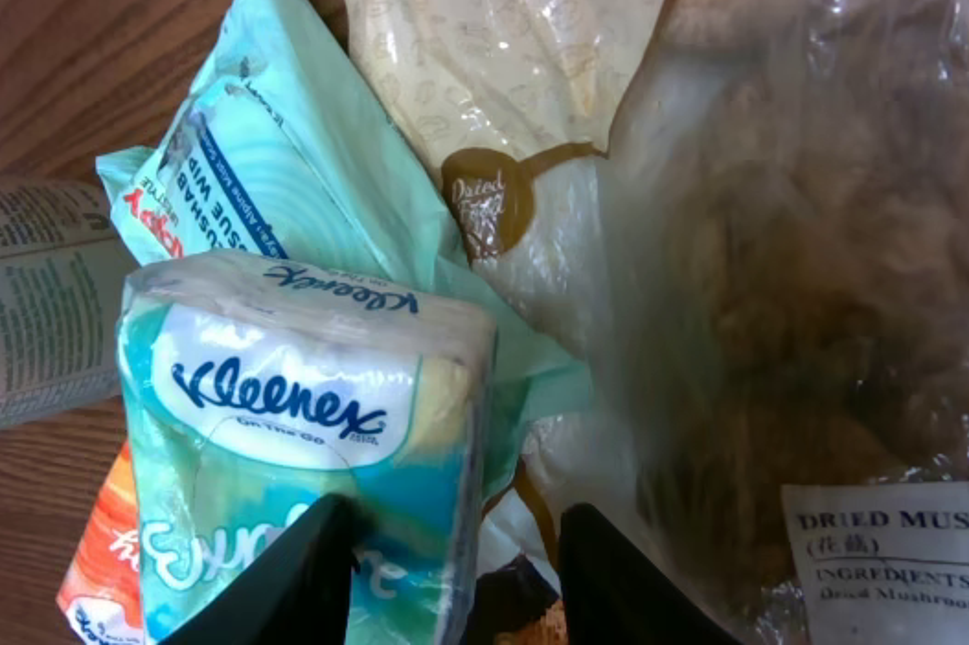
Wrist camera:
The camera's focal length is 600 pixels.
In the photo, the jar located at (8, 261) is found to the left of the gripper.
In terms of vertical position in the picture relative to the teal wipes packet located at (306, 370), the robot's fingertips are further down.
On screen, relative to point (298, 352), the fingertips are lower.
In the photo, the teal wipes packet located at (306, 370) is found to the left of the gripper.
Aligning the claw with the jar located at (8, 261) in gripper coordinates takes 10.3 cm left and 2.6 cm up.
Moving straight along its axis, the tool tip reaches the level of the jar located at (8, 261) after 5.4 cm.
